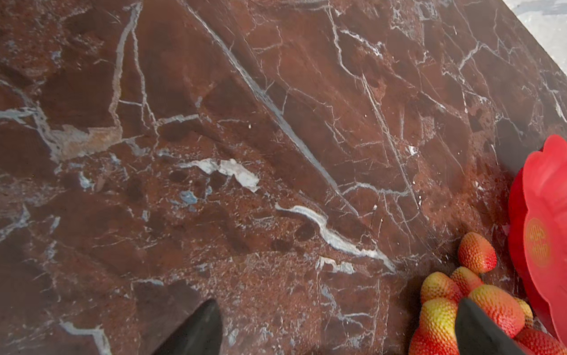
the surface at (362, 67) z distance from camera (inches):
11.6
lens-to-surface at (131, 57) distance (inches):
8.7
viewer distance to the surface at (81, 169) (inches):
8.0
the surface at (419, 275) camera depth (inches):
11.1
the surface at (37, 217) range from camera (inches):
7.6
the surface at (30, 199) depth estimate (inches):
7.6
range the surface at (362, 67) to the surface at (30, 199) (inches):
10.5
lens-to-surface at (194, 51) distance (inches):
9.3
